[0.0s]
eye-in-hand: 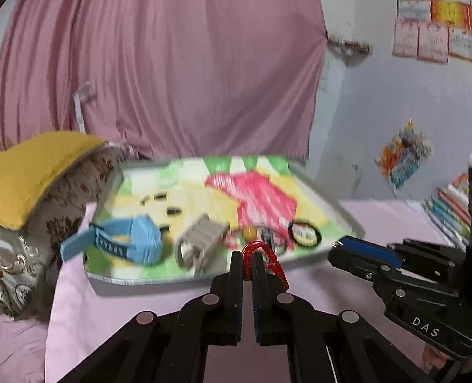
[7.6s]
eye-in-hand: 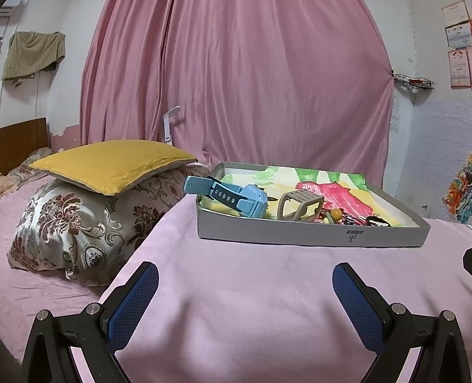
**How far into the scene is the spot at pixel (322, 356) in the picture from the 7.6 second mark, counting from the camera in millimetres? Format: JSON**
{"result_mm": 99}

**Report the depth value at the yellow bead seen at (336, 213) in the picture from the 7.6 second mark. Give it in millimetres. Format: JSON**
{"result_mm": 265}

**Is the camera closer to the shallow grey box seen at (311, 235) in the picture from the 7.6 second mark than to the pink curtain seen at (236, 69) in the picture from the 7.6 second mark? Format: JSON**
{"result": true}

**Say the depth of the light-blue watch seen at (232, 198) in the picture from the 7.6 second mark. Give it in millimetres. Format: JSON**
{"result_mm": 242}

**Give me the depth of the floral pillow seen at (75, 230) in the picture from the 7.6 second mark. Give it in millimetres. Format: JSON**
{"result_mm": 359}

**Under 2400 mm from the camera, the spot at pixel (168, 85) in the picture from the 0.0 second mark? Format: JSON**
{"result": true}

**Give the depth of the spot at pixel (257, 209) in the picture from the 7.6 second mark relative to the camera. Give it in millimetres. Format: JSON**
{"result_mm": 246}

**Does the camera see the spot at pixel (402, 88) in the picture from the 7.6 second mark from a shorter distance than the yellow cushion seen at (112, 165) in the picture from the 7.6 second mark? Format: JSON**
{"result": false}

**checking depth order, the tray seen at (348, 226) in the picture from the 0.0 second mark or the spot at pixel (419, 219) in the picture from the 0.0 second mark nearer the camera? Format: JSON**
{"result": "tray seen at (348, 226) in the picture from the 0.0 second mark"}

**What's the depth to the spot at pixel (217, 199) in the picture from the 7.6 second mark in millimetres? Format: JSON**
{"result_mm": 248}

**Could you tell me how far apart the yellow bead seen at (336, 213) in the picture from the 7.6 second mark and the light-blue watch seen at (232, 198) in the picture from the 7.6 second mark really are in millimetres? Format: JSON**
{"result_mm": 146}

